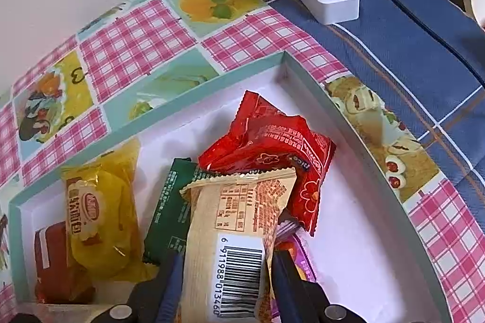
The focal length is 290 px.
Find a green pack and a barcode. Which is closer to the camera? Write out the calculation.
Green pack: at (167, 231), depth ≈ 18.1 cm
Barcode: at (241, 284), depth ≈ 11.7 cm
Depths: 11.7 < 18.1
Closer to the camera: barcode
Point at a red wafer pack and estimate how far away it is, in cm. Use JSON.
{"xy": [265, 139], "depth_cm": 15.7}
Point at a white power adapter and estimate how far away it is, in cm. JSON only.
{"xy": [338, 6], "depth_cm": 23.7}
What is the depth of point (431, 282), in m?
0.135
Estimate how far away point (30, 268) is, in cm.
21.9
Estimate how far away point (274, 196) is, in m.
0.140
